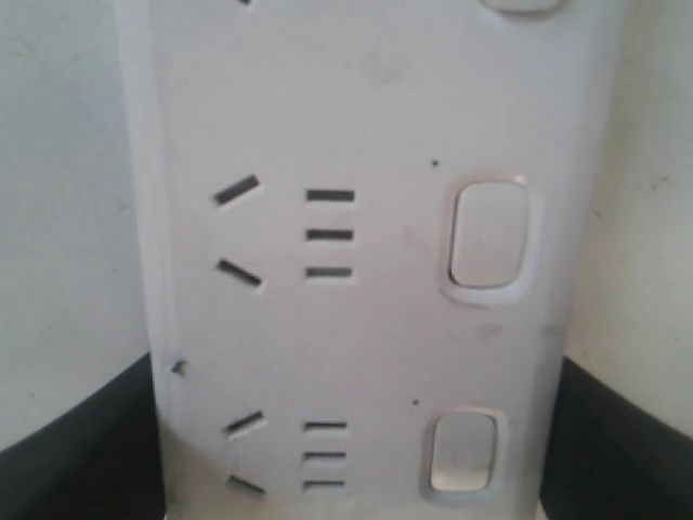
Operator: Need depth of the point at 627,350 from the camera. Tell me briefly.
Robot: Looks like 12.6 centimetres.
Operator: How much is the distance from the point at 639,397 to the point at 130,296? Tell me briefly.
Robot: My estimate is 12.2 centimetres.
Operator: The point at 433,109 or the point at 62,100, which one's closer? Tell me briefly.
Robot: the point at 433,109
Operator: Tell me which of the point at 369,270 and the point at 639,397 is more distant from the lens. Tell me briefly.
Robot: The farther one is the point at 639,397.
